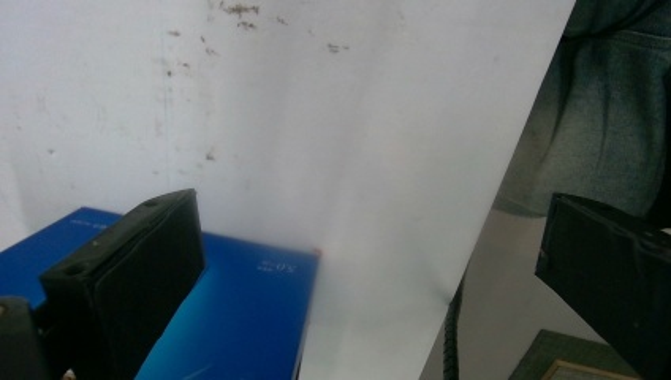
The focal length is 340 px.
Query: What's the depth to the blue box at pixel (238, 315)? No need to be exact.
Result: 26 cm
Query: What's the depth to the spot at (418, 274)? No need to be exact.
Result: 34 cm
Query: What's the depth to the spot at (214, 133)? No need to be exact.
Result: 30 cm
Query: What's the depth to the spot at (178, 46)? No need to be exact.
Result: 27 cm
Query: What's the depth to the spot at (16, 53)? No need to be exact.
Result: 28 cm
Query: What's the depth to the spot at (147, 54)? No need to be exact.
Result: 28 cm
